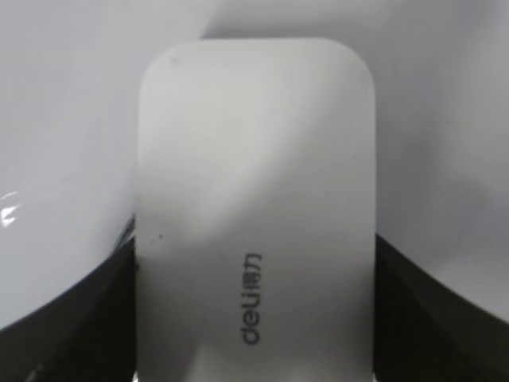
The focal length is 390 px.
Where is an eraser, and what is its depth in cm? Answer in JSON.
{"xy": [254, 200], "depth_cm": 9.7}
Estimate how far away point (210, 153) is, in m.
0.10
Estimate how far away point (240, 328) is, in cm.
9.7
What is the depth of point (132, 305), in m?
0.10
